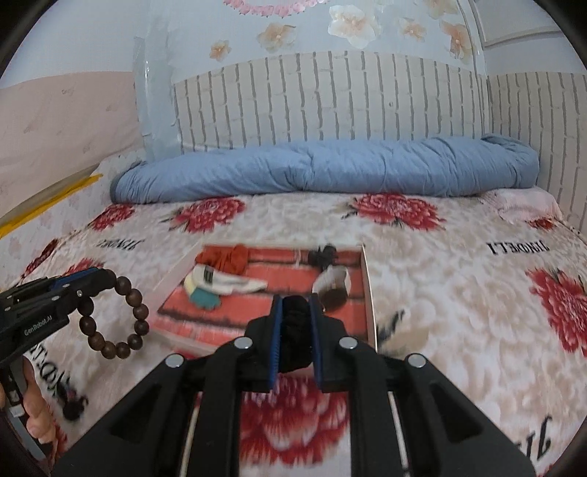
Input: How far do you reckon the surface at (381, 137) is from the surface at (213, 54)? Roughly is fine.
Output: about 1024 millimeters
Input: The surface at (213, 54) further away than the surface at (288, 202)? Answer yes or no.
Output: yes
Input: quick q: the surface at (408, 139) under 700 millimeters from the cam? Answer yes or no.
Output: no
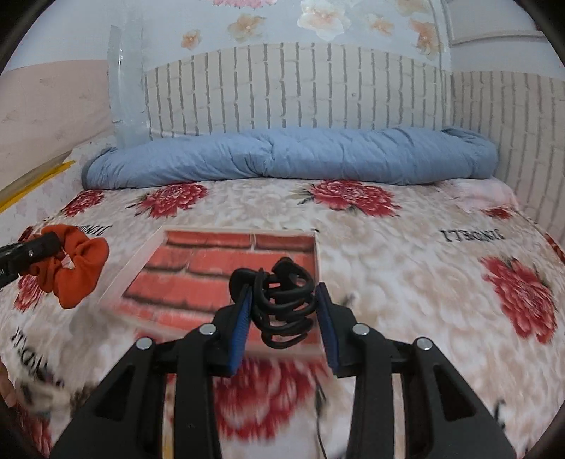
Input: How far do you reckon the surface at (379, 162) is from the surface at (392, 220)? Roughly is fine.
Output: about 293 millimeters
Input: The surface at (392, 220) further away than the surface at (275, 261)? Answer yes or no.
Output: yes
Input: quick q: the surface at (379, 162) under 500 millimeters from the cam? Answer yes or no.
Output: no
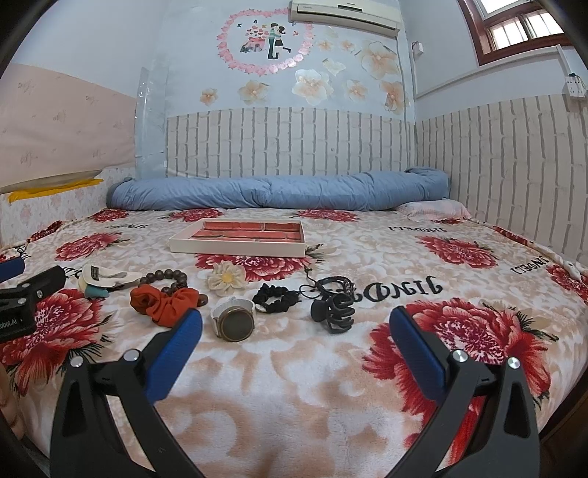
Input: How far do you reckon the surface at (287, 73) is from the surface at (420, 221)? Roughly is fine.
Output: about 1273 millimeters
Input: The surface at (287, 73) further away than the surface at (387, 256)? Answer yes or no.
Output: yes
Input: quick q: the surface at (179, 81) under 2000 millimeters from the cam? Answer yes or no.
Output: yes
